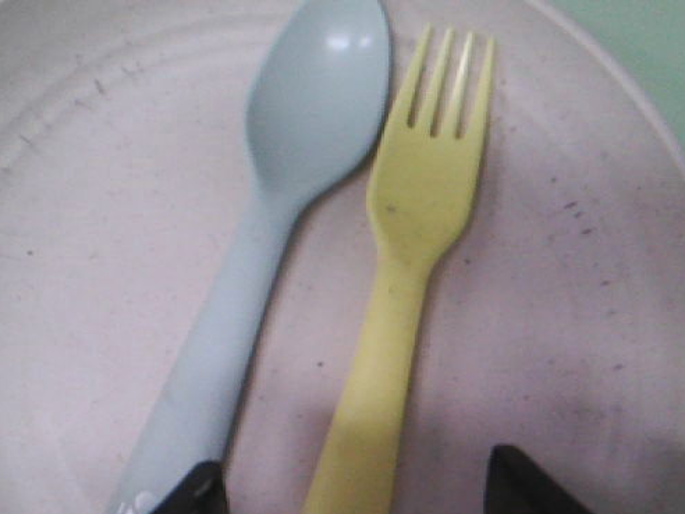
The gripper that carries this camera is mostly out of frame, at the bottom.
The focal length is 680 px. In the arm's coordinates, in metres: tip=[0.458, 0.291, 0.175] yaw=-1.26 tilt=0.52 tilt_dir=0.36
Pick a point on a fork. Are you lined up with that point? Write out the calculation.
Fork: pixel (425, 224)
Spot straight below the gripper: (372, 488)
Gap right in the picture: about 0.014 m
Gap up in the picture: about 0.061 m
Picture right, in the arm's axes = (cos(yaw), sin(yaw)) = (cos(-1.26), sin(-1.26)) = (0.306, -0.952)
Picture up, in the arm's axes = (-sin(yaw), cos(yaw)) = (0.952, 0.306)
Move = gap right * picture right + gap up * picture up = 0.014 * (0.306, -0.952) + 0.061 * (0.952, 0.306) = (0.062, 0.005) m
Target = tip + move = (0.458, 0.291) + (0.062, 0.005) = (0.520, 0.296) m
Distance to move = sqrt(0.062^2 + 0.005^2) = 0.062 m
Lined up (within 0.02 m)? 0.062 >= 0.02, so no
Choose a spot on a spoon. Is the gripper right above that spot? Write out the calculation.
Spoon: pixel (315, 98)
Spot straight below the gripper: (372, 488)
Gap right in the picture: about -0.011 m
Gap up in the picture: about 0.092 m
Picture right, in the arm's axes = (cos(yaw), sin(yaw)) = (cos(-1.26), sin(-1.26)) = (0.306, -0.952)
Picture up, in the arm's axes = (-sin(yaw), cos(yaw)) = (0.952, 0.306)
Move = gap right * picture right + gap up * picture up = -0.011 * (0.306, -0.952) + 0.092 * (0.952, 0.306) = (0.084, 0.039) m
Target = tip + move = (0.458, 0.291) + (0.084, 0.039) = (0.542, 0.330) m
Distance to move = sqrt(0.084^2 + 0.039^2) = 0.093 m
Lined up (within 0.02 m)? 0.093 >= 0.02, so no
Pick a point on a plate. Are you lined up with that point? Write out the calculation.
Plate: pixel (50, 279)
Spot straight below the gripper: (372, 488)
Gap right in the picture: about -0.077 m
Gap up in the picture: about 0.051 m
Picture right, in the arm's axes = (cos(yaw), sin(yaw)) = (cos(-1.26), sin(-1.26)) = (0.306, -0.952)
Picture up, in the arm's axes = (-sin(yaw), cos(yaw)) = (0.952, 0.306)
Move = gap right * picture right + gap up * picture up = -0.077 * (0.306, -0.952) + 0.051 * (0.952, 0.306) = (0.025, 0.089) m
Target = tip + move = (0.458, 0.291) + (0.025, 0.089) = (0.483, 0.380) m
Distance to move = sqrt(0.025^2 + 0.089^2) = 0.092 m
Lined up (within 0.02 m)? 0.092 >= 0.02, so no
